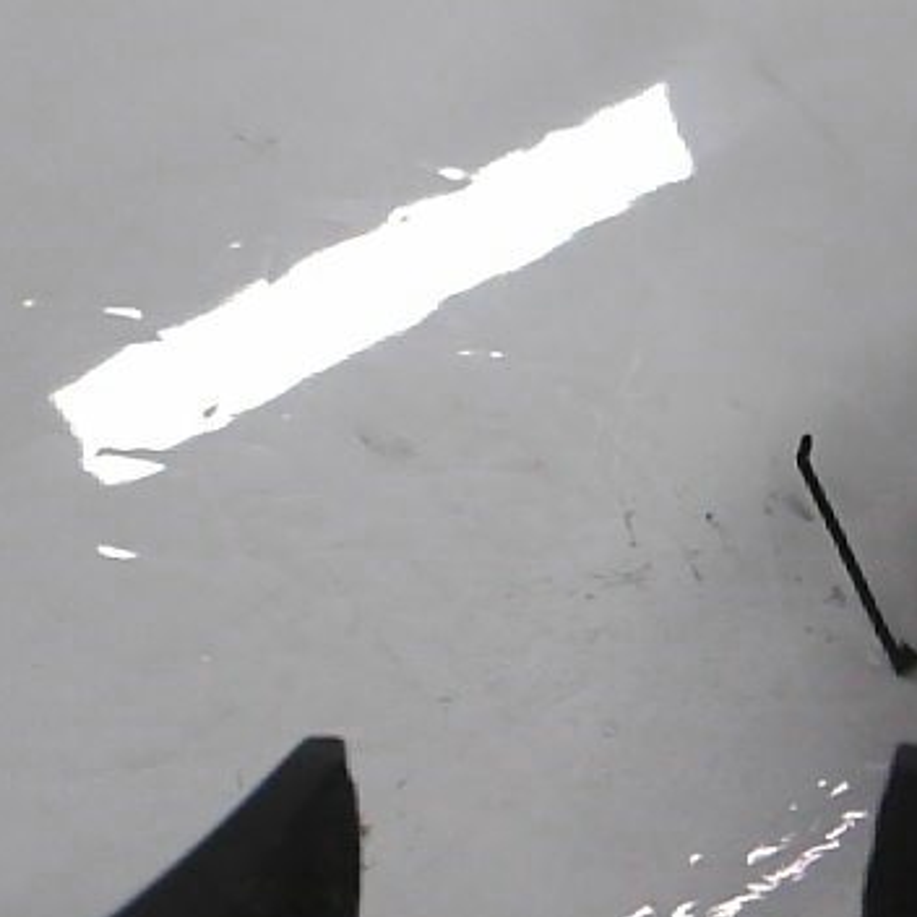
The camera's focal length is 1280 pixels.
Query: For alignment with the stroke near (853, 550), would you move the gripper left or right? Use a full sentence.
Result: To center on the stroke near (853, 550), the arm must translate right.
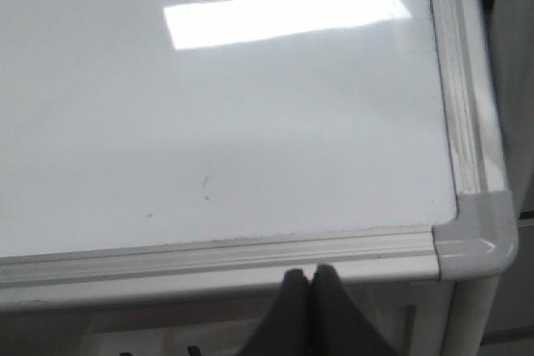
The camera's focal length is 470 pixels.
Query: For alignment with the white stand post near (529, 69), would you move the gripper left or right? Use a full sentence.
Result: To center on the white stand post near (529, 69), the arm must translate right.
